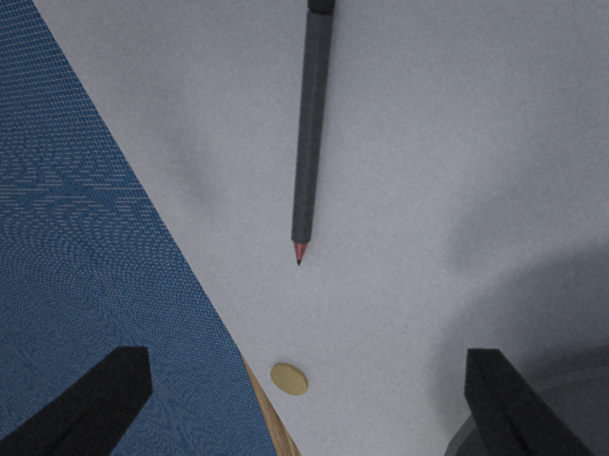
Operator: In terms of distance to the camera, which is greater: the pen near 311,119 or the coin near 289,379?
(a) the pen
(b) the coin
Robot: b
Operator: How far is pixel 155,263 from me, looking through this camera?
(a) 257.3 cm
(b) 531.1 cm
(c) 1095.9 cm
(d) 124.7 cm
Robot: d
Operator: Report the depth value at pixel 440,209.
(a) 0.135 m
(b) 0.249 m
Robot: a
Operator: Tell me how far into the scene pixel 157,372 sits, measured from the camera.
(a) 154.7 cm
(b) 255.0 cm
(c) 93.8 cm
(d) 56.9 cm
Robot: a
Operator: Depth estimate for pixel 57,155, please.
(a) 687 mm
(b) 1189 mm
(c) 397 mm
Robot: b
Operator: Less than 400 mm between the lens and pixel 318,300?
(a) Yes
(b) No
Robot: a
